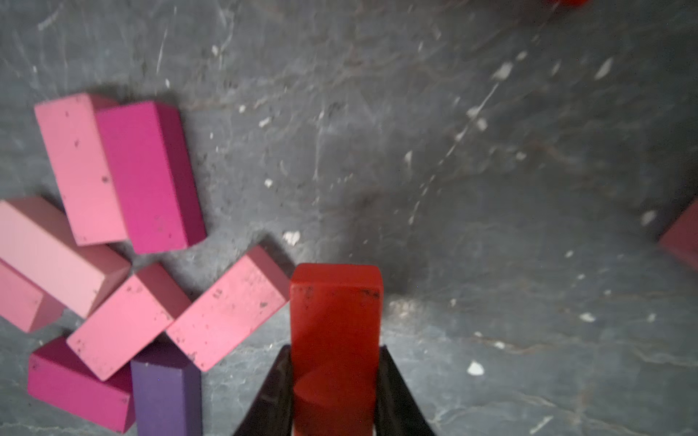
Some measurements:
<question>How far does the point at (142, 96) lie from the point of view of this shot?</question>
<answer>Somewhere near 11.8 centimeters.</answer>
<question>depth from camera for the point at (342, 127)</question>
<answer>About 11.2 centimeters from the camera.</answer>
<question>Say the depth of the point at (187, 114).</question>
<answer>11.7 centimeters.</answer>
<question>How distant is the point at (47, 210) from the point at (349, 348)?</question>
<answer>16.5 centimeters</answer>
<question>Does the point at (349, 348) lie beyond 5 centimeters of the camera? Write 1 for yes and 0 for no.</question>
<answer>1</answer>
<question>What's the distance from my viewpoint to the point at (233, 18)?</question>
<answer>Its depth is about 10.8 centimeters.</answer>
